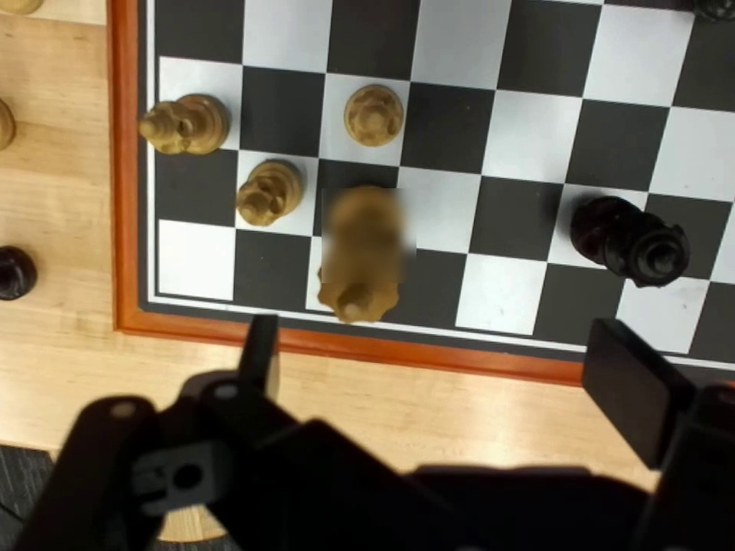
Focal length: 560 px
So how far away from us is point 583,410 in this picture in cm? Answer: 32.6 cm, roughly.
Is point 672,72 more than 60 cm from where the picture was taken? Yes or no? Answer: No.
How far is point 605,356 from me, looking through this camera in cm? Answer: About 15.3 cm from the camera.
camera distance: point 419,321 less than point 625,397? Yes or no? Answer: No.
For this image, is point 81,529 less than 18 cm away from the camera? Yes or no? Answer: Yes.
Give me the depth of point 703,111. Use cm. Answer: Roughly 26.3 cm.
